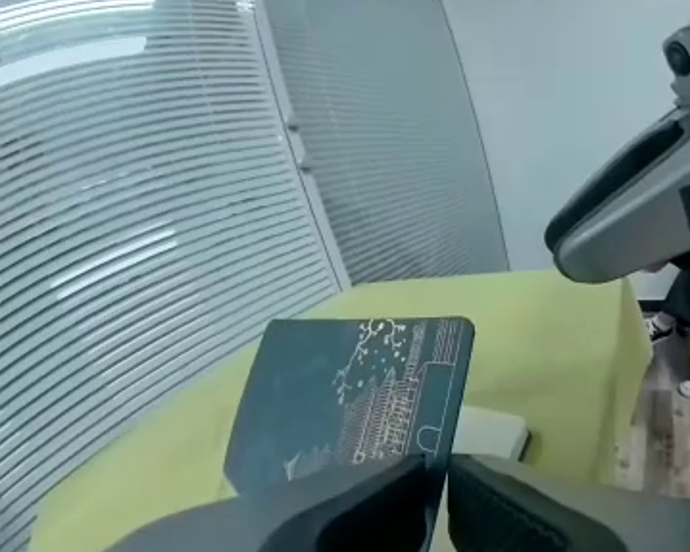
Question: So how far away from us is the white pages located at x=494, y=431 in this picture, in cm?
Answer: 14.5 cm

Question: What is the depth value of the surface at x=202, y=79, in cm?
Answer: 58.6 cm

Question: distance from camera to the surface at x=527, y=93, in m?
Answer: 1.142 m

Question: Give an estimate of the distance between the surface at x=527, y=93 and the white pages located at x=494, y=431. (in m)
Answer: 1.624 m

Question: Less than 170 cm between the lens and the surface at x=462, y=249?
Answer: Yep

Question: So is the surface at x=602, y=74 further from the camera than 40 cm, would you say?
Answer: Yep

